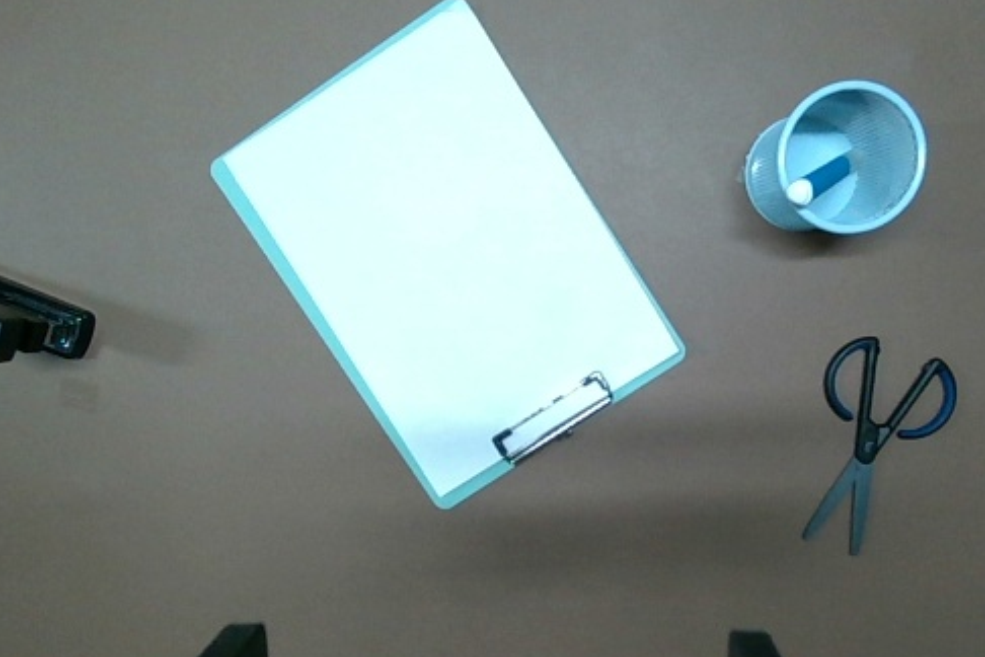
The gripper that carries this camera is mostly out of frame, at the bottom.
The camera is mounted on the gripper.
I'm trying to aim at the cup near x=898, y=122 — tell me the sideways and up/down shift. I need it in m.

0.222 right, 0.169 up

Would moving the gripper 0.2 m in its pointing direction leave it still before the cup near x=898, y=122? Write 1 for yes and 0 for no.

1

